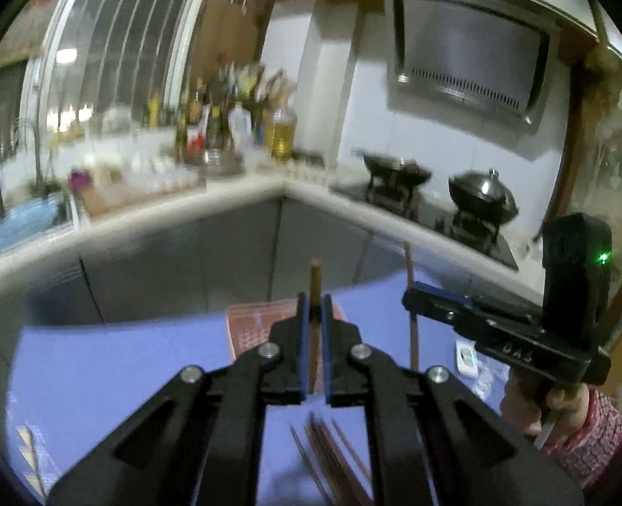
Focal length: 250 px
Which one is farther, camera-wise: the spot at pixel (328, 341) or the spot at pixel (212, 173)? The spot at pixel (212, 173)
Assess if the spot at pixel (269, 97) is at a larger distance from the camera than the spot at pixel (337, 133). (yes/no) No
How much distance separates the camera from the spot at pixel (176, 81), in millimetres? 840 mm
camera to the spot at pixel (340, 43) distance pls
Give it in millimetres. 974 mm
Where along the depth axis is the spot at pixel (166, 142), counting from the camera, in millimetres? 893 mm
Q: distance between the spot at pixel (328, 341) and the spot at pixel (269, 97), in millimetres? 1261 mm
